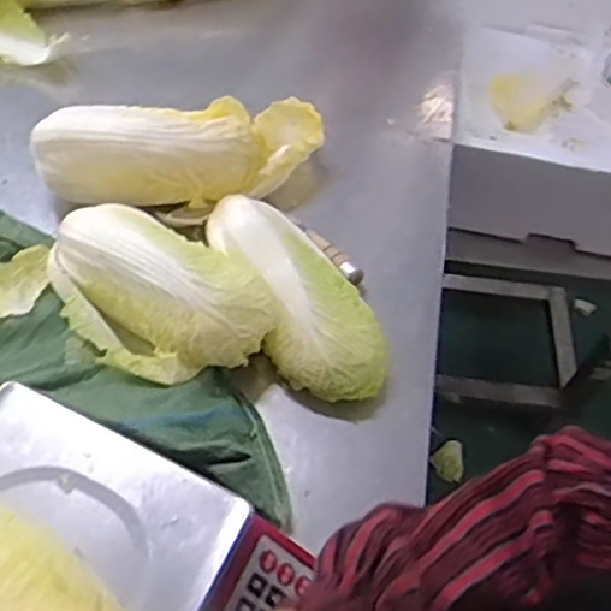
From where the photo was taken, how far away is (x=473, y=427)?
156.8cm

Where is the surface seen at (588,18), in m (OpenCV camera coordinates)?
(0.551, -0.558, 1.394)

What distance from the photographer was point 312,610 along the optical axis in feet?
1.169

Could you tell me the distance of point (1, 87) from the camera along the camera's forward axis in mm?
921

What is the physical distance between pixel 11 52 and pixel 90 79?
10.8 cm

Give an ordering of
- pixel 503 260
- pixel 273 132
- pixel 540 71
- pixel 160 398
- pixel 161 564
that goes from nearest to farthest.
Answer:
1. pixel 161 564
2. pixel 160 398
3. pixel 273 132
4. pixel 503 260
5. pixel 540 71

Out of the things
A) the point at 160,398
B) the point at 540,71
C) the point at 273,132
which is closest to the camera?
the point at 160,398

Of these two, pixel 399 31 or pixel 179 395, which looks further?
pixel 399 31

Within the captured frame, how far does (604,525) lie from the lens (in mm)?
383

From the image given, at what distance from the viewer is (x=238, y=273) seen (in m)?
0.703

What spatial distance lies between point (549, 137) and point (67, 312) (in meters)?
0.923

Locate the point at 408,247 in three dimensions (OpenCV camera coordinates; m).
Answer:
(0.121, -0.070, 0.868)

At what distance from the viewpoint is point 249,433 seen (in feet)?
2.235

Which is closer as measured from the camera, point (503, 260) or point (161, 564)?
point (161, 564)

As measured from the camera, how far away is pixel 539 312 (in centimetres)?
168.0

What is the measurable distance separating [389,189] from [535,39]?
75.5 centimetres

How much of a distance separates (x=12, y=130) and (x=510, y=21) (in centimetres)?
100.9

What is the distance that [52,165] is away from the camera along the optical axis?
2.456ft

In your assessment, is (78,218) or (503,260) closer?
(78,218)

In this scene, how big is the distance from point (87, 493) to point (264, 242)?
0.292 m

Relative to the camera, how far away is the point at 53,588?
41.6 cm

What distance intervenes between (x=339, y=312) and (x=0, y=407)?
0.306 meters

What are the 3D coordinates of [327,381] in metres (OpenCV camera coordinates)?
(0.020, 0.069, 0.687)
